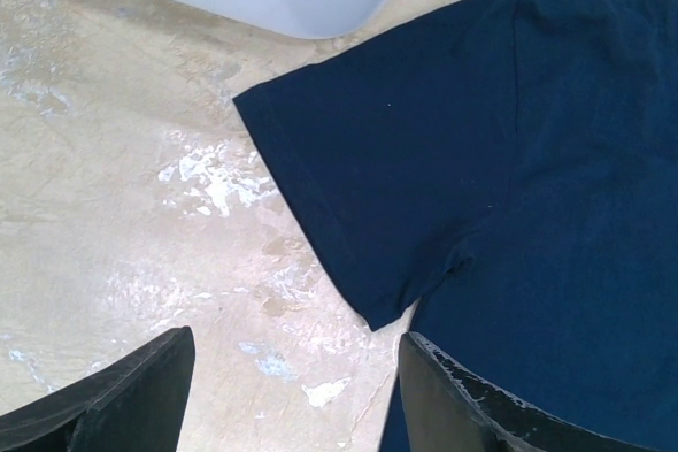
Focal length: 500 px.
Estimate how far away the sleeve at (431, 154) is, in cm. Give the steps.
Real size: about 15.7 cm
Edge pixels: (373, 38), (476, 244)
Apparent size = sqrt((476 - 373)^2 + (244 - 38)^2) = 230 px
Distance = focal length * real size / apparent size = 500 * 15.7 / 230 = 34.1 cm
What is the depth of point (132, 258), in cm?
30.3
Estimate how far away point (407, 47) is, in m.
0.340
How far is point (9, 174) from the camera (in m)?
0.296
